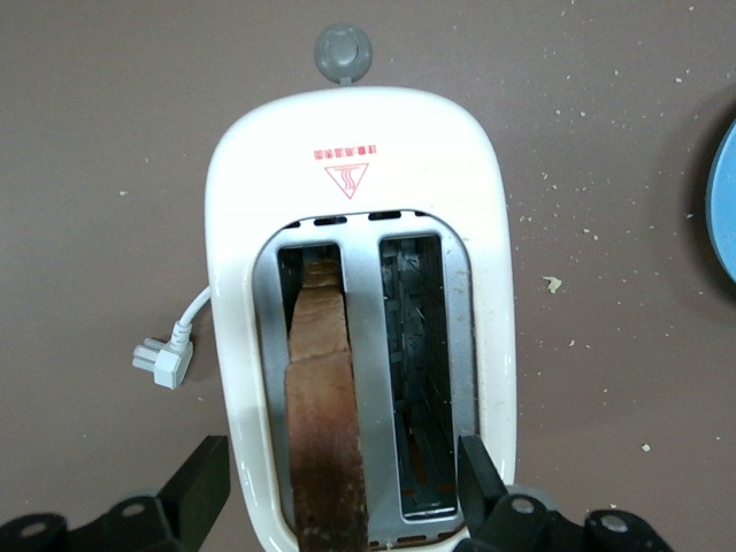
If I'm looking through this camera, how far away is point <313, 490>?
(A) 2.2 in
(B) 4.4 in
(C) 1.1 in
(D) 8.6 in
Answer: B
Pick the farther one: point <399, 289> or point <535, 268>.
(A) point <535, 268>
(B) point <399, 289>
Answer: A
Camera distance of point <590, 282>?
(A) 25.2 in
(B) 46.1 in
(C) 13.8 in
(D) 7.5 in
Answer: C
